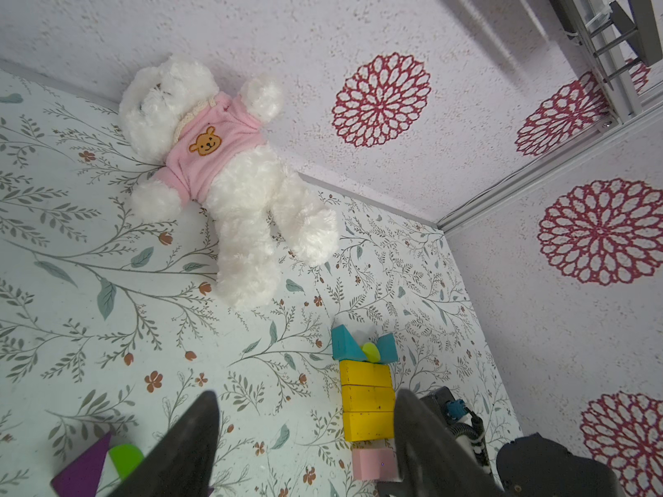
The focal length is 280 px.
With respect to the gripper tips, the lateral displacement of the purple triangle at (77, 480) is 16.9 centimetres to the left.
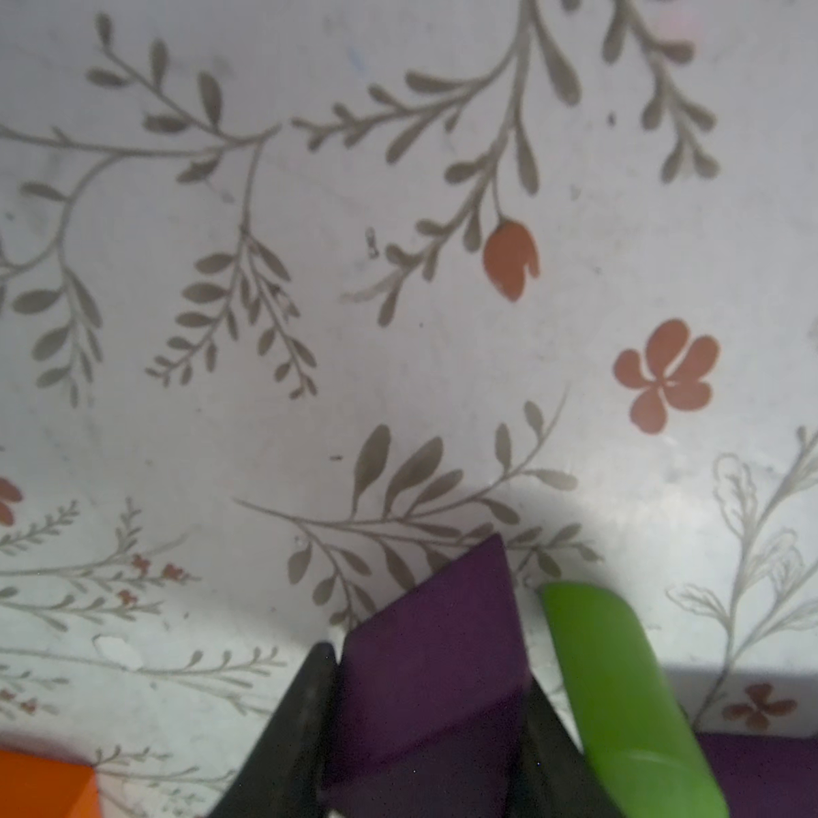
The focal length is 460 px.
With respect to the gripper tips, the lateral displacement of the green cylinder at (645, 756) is 3.5 centimetres to the right.
